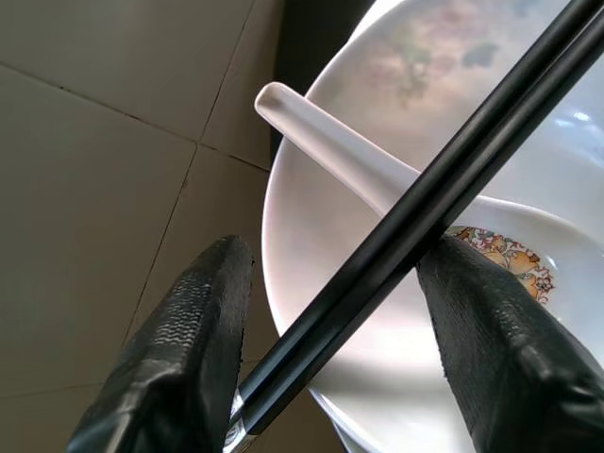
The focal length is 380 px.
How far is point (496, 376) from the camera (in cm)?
6.3
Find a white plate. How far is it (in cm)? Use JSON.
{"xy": [382, 387], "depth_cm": 13.1}
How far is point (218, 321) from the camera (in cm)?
6.7
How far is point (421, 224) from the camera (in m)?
0.092
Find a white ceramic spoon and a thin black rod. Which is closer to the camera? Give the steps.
White ceramic spoon: pixel (363, 167), depth ≈ 13.9 cm
Thin black rod: pixel (464, 167), depth ≈ 9.2 cm
Comparison: 9.2 < 13.9
Closer: thin black rod
